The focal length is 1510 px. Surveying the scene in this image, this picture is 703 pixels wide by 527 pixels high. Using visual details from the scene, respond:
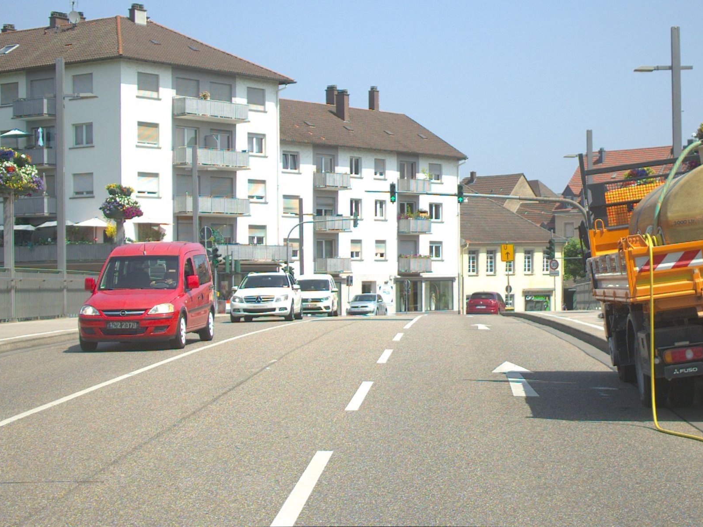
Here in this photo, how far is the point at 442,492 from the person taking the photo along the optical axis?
9186 millimetres

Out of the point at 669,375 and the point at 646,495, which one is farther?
the point at 669,375

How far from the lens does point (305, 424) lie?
42.1 feet

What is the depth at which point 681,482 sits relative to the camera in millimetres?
9639

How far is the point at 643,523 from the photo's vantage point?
824 centimetres

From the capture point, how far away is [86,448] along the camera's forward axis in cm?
1134

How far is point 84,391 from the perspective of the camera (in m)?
16.2

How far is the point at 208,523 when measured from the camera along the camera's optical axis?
8.16 meters

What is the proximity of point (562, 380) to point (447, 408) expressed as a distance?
356 cm

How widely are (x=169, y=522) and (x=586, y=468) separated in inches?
130

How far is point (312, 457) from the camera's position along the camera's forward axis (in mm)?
10741

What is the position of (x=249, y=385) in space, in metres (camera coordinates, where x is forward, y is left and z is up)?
(16.35, 1.10, -1.32)

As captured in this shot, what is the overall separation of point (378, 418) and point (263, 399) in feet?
6.47

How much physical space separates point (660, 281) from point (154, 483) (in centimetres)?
529

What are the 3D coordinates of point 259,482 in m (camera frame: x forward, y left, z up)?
(9.63, 0.59, -1.39)

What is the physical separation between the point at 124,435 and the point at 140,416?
1.30 metres

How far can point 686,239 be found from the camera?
1308 centimetres

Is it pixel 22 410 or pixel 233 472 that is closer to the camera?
pixel 233 472

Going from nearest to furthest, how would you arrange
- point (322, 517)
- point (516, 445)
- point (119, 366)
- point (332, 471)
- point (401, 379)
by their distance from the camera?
point (322, 517)
point (332, 471)
point (516, 445)
point (401, 379)
point (119, 366)

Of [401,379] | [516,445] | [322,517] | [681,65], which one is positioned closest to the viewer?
[322,517]

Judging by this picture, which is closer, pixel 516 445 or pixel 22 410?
pixel 516 445

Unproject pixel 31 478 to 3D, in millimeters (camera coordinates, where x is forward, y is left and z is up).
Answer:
(9866, 2092, -1393)

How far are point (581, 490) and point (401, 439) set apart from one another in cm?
277
